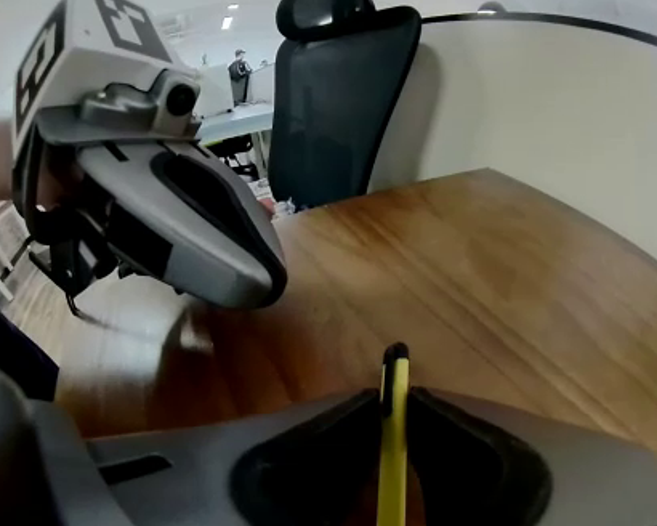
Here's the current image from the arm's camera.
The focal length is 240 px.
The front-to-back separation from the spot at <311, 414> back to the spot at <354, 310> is 0.083 meters.
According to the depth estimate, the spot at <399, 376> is 0.113 meters from the camera.
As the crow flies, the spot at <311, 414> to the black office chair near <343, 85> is 0.590 meters.
